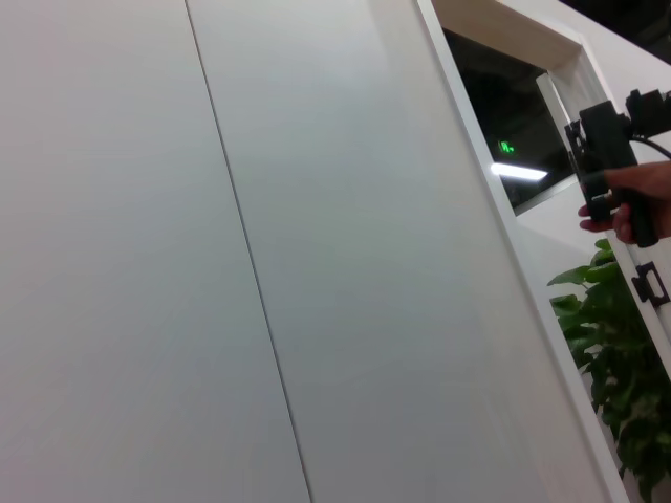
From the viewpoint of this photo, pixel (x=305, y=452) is 616 millimetres away.
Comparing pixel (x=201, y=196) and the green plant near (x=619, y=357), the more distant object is the green plant near (x=619, y=357).
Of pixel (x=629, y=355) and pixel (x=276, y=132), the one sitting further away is pixel (x=629, y=355).
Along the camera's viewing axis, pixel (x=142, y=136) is 606 millimetres out.
